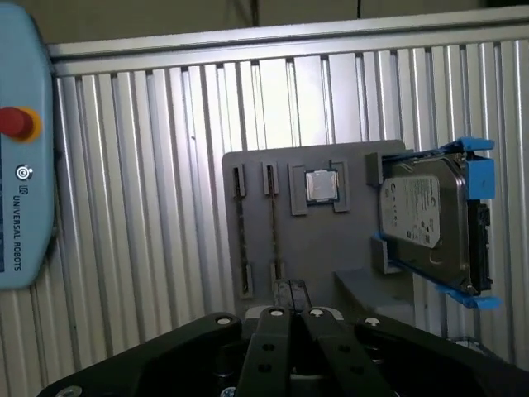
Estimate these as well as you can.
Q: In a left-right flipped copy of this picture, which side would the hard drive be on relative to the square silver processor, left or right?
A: Left.
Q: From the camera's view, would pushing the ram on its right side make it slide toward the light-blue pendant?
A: Yes.
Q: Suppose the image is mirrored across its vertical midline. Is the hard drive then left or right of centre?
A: Left.
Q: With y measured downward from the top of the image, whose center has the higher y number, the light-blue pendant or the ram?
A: The ram.
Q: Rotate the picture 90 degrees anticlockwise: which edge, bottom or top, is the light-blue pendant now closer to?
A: Bottom.
